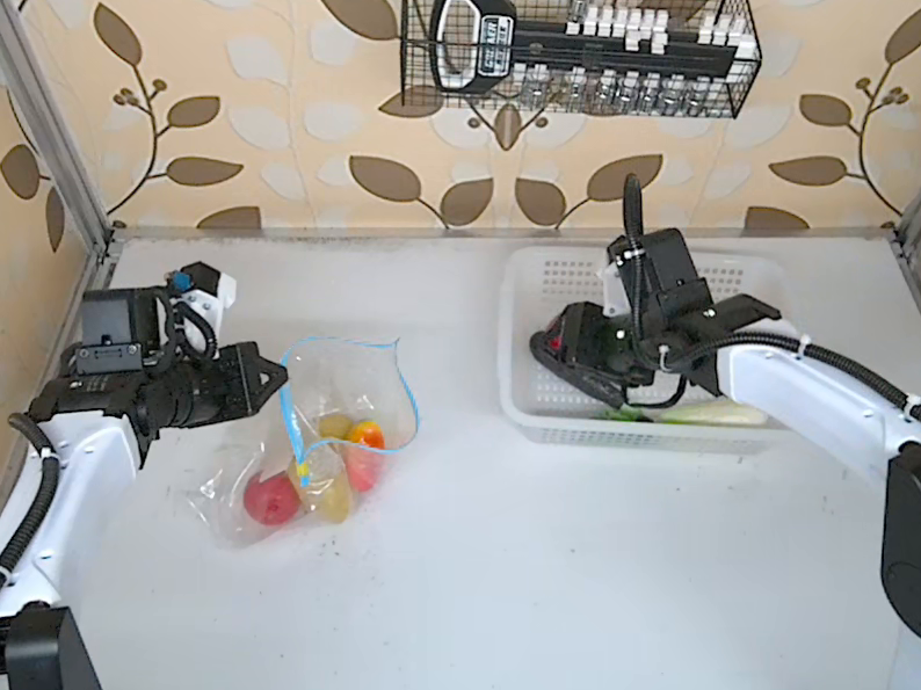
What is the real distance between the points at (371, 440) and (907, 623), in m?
0.553
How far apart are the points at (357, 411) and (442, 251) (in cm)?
31.7
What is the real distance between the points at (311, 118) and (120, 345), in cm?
53.4
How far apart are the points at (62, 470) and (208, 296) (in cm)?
27.0
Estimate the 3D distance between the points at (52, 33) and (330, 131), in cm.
34.7
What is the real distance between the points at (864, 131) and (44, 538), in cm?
107.3
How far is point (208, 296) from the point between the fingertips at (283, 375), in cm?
12.2
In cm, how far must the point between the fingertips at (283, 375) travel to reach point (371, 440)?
13.9
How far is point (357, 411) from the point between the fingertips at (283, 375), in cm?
15.4
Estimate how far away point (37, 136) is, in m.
1.113
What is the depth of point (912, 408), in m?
0.536
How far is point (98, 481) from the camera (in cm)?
55.4
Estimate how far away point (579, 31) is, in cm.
83.6
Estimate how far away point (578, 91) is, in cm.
88.9
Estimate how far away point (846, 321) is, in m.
1.170
